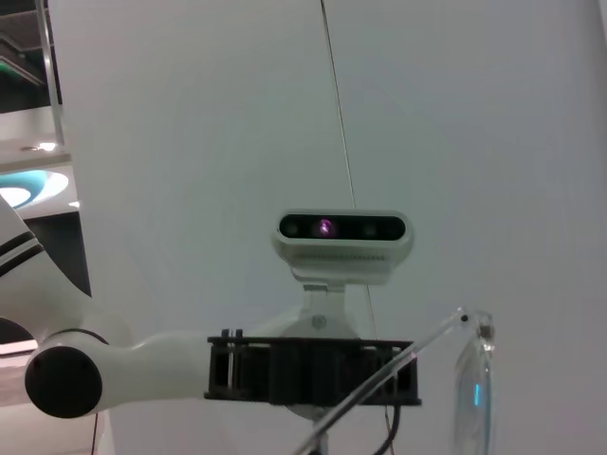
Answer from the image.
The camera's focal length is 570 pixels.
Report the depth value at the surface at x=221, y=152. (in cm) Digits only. 81.9
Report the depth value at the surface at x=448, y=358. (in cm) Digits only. 81.3
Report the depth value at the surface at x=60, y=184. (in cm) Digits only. 479.2
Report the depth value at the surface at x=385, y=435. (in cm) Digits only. 81.9
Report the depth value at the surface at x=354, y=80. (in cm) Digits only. 81.0
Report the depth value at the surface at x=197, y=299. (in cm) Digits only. 82.0
